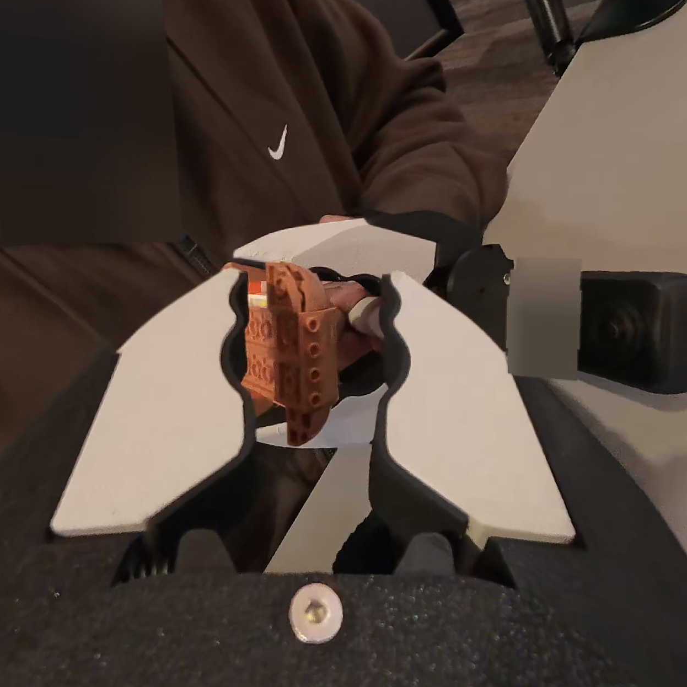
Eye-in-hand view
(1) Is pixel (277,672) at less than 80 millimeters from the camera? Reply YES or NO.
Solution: YES.
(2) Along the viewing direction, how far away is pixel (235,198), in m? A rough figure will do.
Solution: 0.28 meters.
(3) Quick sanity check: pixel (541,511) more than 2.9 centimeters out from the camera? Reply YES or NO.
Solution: YES.
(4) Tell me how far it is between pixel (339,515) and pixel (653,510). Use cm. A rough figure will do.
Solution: 24 centimeters.
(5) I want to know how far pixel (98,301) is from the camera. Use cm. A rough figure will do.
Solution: 24 centimeters.
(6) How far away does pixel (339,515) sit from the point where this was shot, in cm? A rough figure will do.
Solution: 30 centimeters.
